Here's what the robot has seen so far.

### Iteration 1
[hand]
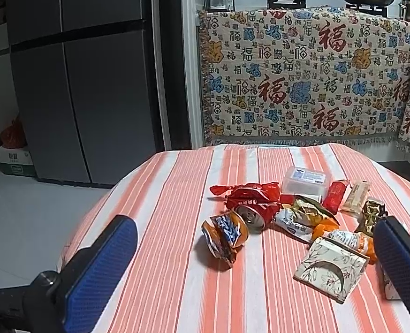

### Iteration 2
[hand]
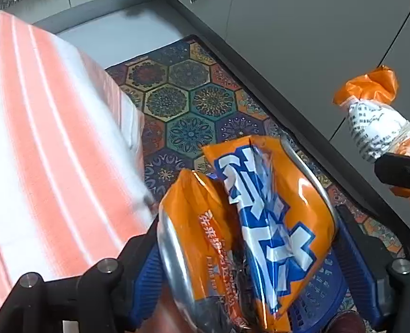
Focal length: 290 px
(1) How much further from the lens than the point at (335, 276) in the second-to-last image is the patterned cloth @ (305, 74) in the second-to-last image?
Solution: 80 centimetres.
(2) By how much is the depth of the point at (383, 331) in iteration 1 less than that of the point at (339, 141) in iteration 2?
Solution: 35 centimetres.
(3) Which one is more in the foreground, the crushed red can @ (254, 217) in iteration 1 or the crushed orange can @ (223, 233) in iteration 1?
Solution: The crushed orange can.
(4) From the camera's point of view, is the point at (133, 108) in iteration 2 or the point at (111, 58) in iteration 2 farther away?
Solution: The point at (111, 58) in iteration 2.
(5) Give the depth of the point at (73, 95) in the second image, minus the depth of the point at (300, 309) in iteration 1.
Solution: -14 centimetres.
